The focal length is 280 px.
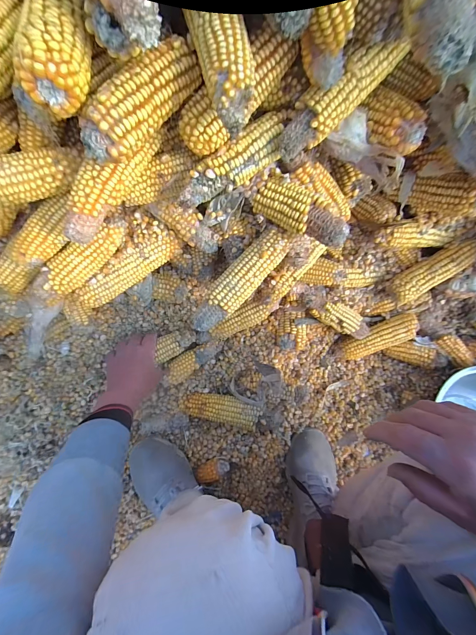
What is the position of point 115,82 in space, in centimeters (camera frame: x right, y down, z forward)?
(-10.7, -20.4, 24.5)

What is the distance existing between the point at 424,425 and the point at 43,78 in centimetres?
39.3

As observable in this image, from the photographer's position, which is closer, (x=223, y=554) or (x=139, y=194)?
(x=223, y=554)

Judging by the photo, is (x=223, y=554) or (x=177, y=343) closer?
(x=223, y=554)

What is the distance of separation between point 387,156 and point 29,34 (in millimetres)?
363

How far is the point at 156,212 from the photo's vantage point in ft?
1.288

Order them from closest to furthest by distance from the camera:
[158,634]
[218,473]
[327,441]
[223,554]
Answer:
[158,634] → [223,554] → [218,473] → [327,441]

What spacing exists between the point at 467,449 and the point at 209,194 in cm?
33.6

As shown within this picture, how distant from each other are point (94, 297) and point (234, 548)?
14.58 inches

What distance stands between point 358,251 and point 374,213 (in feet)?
0.249

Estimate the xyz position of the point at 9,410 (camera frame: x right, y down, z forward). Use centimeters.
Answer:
(-40.9, 16.6, 50.4)

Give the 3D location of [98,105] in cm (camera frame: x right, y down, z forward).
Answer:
(-11.9, -18.1, 24.1)

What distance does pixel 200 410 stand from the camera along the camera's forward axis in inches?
20.51

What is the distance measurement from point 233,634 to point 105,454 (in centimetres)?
24.1

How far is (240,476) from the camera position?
1.737 feet

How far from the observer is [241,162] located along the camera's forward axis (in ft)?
1.060

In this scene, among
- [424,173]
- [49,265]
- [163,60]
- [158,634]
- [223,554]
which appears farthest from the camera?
[424,173]

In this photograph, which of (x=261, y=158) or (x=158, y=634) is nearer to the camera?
(x=158, y=634)

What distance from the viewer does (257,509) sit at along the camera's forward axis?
0.538 m

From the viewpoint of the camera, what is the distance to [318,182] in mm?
362

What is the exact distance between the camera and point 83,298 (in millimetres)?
423

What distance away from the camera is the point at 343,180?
16.29 inches

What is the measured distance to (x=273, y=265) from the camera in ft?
1.289
